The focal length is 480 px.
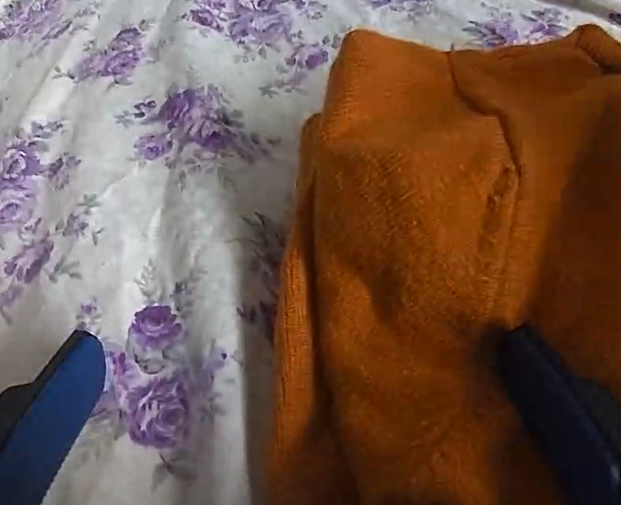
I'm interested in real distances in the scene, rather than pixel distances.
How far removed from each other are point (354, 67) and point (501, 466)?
0.104 m

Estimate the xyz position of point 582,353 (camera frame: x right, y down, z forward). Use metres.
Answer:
(0.057, 0.023, 0.090)

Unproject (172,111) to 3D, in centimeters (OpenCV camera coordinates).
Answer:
(-5.7, -5.7, 18.8)

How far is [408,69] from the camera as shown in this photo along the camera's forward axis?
0.125m

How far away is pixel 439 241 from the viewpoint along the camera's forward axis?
0.098 m

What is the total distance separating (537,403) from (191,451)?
0.083 m

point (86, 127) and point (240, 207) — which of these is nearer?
point (240, 207)

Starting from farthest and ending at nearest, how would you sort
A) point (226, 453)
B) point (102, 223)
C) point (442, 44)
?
point (442, 44)
point (102, 223)
point (226, 453)

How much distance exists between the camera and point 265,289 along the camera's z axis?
142 mm

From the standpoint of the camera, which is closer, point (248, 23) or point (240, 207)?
point (240, 207)

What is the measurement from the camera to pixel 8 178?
0.178 meters

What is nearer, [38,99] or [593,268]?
[593,268]

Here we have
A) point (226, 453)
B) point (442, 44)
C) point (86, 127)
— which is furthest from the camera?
point (442, 44)

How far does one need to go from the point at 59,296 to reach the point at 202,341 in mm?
52

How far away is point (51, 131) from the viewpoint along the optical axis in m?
0.191

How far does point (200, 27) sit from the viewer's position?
22.1cm

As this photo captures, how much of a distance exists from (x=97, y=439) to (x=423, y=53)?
0.141 metres

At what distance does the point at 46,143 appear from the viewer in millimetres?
187

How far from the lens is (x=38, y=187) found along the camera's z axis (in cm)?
17.2

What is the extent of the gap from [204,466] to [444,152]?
0.095 metres

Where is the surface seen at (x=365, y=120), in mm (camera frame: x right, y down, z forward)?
(14, -32, 114)

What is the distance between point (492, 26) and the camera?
0.218m

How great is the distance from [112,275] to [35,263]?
33 millimetres
